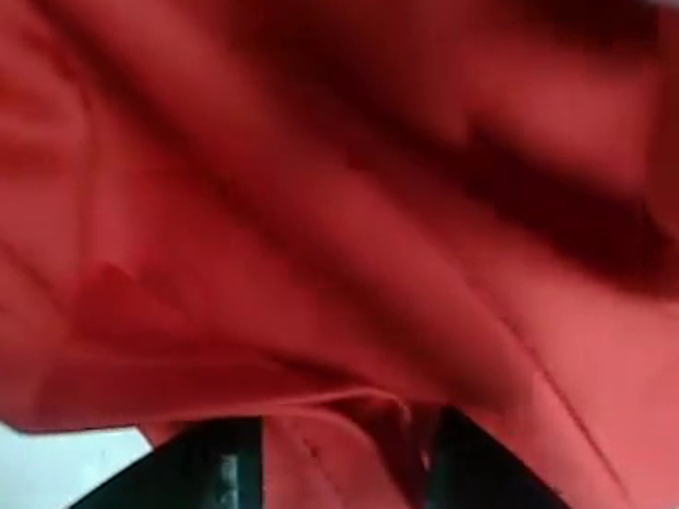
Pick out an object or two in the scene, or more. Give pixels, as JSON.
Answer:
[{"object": "red shirt", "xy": [250, 205]}]

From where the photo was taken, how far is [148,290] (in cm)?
11.8

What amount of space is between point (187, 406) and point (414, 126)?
50mm

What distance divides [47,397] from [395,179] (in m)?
0.06

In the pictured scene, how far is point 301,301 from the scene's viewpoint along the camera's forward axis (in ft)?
0.39

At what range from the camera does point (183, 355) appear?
11.9 centimetres

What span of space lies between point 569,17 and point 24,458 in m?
0.10

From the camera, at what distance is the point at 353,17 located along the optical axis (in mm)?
106

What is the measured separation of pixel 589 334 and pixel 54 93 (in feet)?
0.26

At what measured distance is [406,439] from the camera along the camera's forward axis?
0.12 meters

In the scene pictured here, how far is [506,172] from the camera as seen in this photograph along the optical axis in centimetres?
11.3

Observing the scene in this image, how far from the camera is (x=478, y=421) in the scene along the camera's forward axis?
0.12 m

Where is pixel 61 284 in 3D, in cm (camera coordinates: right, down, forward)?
(-3.9, 0.4, 11.6)

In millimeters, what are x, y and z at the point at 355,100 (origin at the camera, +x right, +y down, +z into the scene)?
(2, -20, 110)

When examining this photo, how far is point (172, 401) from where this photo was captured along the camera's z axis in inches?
4.65
